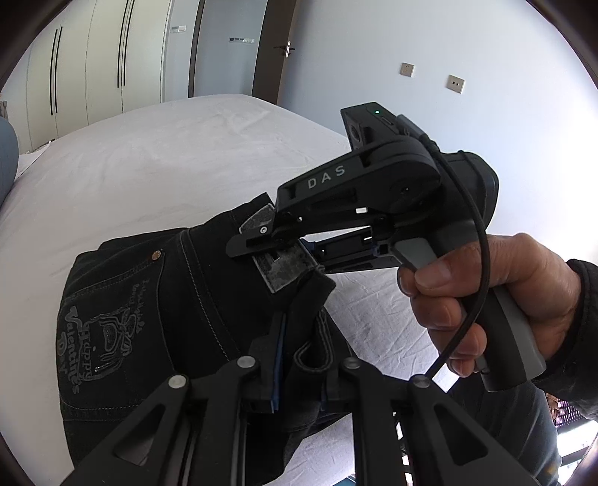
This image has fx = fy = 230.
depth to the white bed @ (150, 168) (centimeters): 38.2
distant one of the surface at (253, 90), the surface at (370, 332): surface at (253, 90)
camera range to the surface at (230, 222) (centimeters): 16.9
